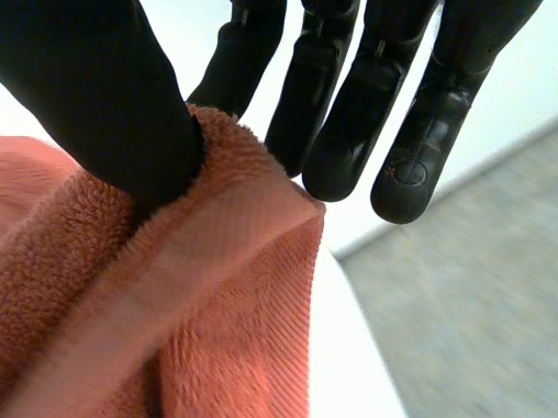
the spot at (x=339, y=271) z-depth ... 83 cm
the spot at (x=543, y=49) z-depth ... 67 cm
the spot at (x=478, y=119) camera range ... 73 cm
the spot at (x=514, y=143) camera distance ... 77 cm
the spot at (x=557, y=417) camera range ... 53 cm
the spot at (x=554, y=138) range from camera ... 76 cm
